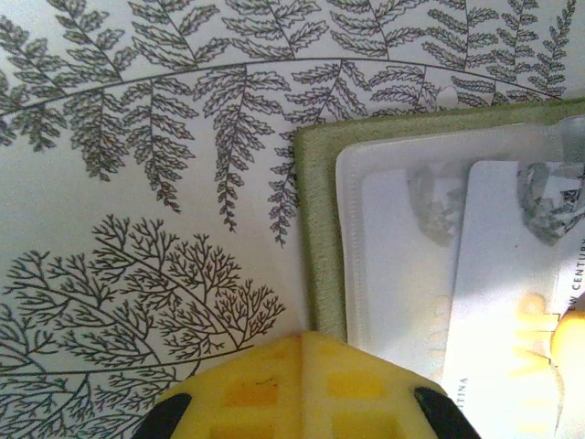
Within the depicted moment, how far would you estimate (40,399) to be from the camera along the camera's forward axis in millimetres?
73

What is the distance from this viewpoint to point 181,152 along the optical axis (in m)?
0.074

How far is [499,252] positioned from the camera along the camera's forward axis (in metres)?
0.097

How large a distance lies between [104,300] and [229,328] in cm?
2.8

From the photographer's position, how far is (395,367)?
7.1 centimetres

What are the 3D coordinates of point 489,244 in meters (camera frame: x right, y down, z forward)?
(0.052, 0.007, 0.095)

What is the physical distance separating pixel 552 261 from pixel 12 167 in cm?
13.4

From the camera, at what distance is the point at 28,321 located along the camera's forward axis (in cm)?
7.0

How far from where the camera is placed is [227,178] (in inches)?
3.09

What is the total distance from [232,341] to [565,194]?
9.8 centimetres

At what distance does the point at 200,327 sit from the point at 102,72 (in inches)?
2.25

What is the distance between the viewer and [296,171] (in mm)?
84

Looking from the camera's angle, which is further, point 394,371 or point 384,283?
point 384,283

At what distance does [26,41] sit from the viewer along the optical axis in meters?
0.062

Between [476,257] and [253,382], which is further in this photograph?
[476,257]

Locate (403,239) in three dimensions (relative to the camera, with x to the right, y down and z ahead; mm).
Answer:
(27, 5, 88)

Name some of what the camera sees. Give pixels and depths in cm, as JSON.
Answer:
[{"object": "whitish credit card", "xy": [503, 274], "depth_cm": 9.9}]
